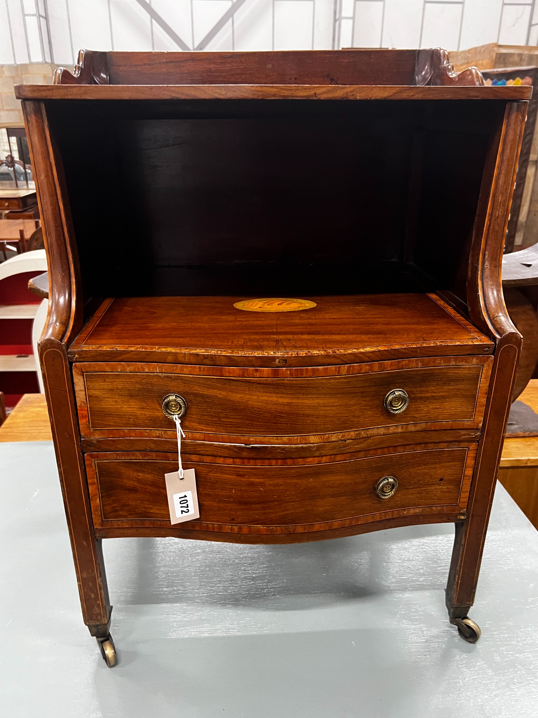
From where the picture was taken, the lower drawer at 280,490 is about 89.1 centimeters away.
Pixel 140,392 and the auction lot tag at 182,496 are 12.9 centimeters apart.
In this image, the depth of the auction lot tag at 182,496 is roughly 89.2 centimeters.
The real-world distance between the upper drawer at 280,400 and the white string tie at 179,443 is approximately 11.9 centimeters.
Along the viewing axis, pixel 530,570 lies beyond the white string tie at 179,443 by 22.9 centimeters.
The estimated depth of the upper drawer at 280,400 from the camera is 84.8 centimeters.
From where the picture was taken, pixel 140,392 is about 85.3 centimeters away.
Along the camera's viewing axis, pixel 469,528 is 94.3 centimeters out.
